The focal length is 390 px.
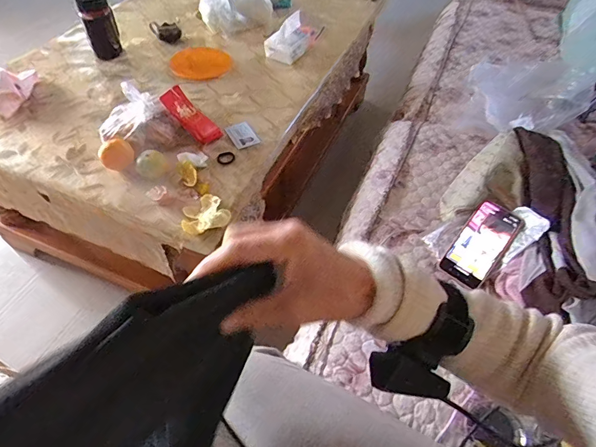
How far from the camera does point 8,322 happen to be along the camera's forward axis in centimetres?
114.0

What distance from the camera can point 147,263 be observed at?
839 mm

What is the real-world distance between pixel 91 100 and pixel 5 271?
0.621 m

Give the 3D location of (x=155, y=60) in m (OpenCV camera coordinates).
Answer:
(-0.416, -0.474, 1.145)

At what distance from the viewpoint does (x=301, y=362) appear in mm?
623

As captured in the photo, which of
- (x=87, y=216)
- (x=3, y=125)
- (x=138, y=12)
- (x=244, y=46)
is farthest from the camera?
(x=138, y=12)

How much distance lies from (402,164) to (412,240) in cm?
22.2

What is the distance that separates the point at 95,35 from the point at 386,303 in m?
1.117

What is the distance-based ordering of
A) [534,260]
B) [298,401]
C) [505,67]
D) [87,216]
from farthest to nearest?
[505,67], [87,216], [534,260], [298,401]

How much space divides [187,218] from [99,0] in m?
0.707

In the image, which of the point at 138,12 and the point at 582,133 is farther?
the point at 138,12

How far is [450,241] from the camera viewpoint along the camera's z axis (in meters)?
0.724

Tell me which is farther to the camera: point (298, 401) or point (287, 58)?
point (287, 58)

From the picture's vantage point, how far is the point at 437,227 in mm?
747

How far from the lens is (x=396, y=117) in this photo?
115.9 centimetres

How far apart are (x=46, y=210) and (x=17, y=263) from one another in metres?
0.467

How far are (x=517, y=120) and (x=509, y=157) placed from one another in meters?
0.322

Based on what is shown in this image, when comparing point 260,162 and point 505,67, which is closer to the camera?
point 260,162

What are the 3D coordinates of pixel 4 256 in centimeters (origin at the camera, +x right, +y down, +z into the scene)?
(-88.6, 9.8, 118.9)

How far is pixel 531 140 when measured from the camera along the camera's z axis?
88.2cm

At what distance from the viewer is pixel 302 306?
0.279 metres

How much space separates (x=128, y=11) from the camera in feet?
4.297

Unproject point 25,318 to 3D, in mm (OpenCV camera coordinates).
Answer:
(-804, 280, 1159)
